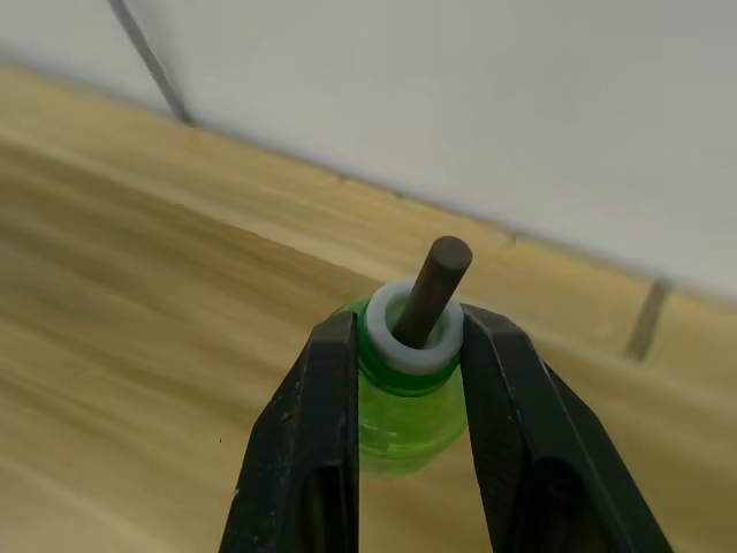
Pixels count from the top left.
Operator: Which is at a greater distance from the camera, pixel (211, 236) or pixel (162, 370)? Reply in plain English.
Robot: The farther one is pixel (211, 236).
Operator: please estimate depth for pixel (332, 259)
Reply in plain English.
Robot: Around 23.2 centimeters.
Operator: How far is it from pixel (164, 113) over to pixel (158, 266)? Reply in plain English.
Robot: It comes to 13.2 centimeters.
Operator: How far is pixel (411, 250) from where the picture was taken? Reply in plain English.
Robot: 23.5 centimeters, roughly.
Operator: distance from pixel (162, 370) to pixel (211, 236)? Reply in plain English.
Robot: 7.3 centimeters or so.
